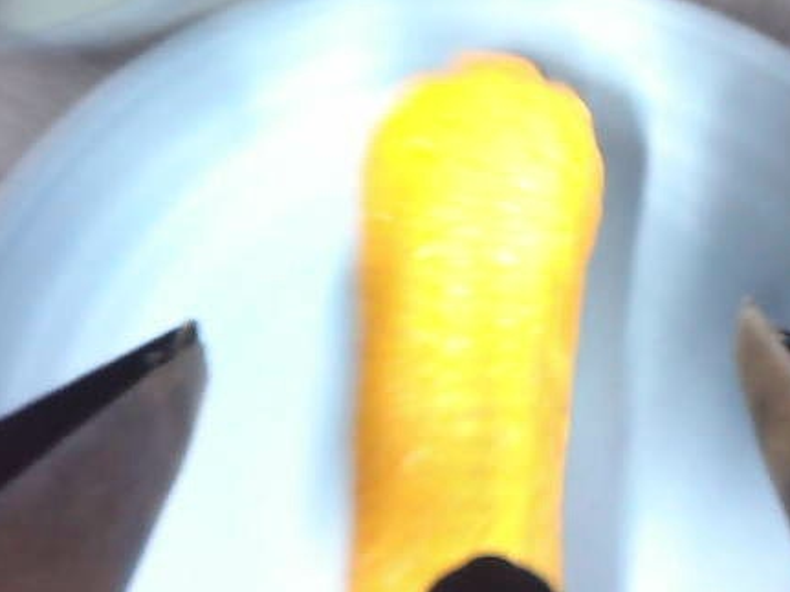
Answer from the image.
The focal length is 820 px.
**How far away along the pointing direction is the plate at [191, 195] from the gripper fingertips? Roughly is fine.**
around 39 mm

**Determine whether the plate at [191, 195] is positioned to the right of the gripper in the frame. Yes or no?**
no

**Using the camera on the wrist, should the hand be nudged up or down to point right at the plate at [191, 195]?**
up

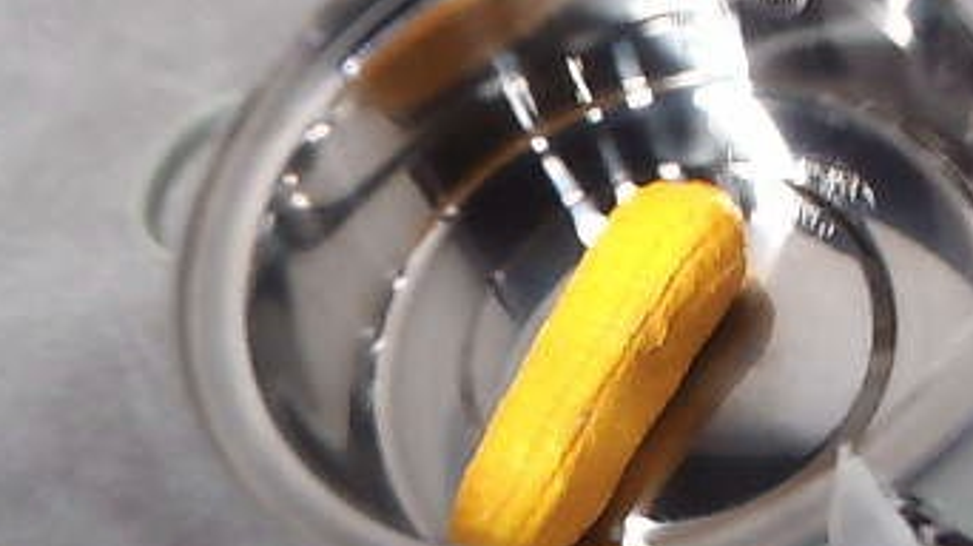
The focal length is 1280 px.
**How far away along the pointing direction is the corn at [661, 277] from the gripper fingertips? Roughly is fine.**
around 208 mm

**Determine whether the corn at [661, 277] is positioned to the right of the gripper in the frame. Yes or no?**
yes

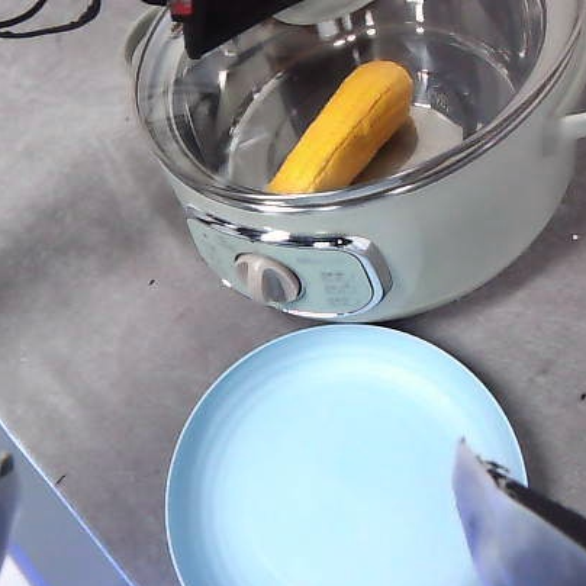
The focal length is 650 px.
**How far away along the pointing direction is the light-blue plate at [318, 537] from the gripper fingertips? Roughly is fine.**
around 190 mm

**Determine whether the lid at [224, 115] is positioned to the right of the gripper in the frame. Yes or no?**
no

